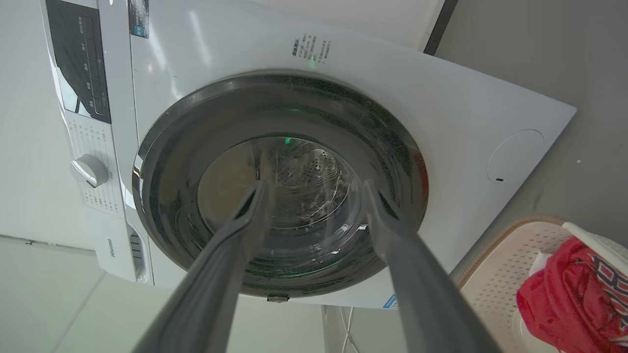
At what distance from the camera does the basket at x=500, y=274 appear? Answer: 41.5 centimetres
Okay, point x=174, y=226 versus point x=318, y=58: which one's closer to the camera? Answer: Point x=318, y=58
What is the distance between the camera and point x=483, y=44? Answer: 67.6 centimetres
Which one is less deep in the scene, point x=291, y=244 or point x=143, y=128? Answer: Point x=143, y=128
